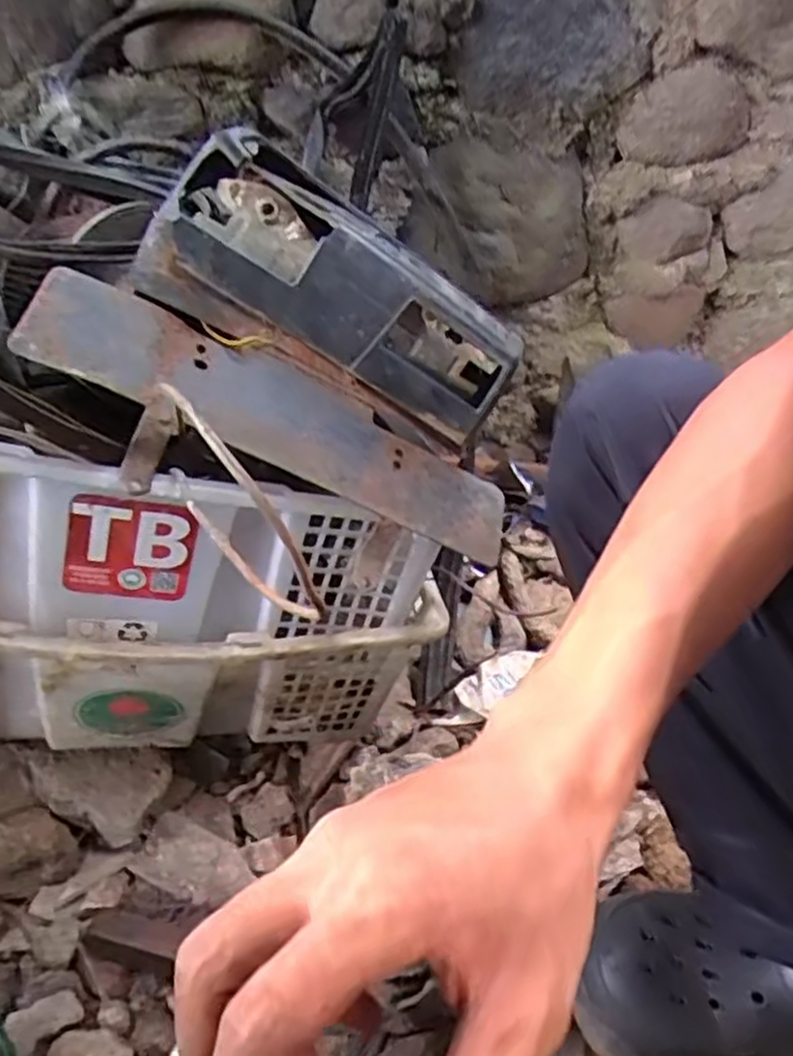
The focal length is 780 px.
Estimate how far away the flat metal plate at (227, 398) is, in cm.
52.0
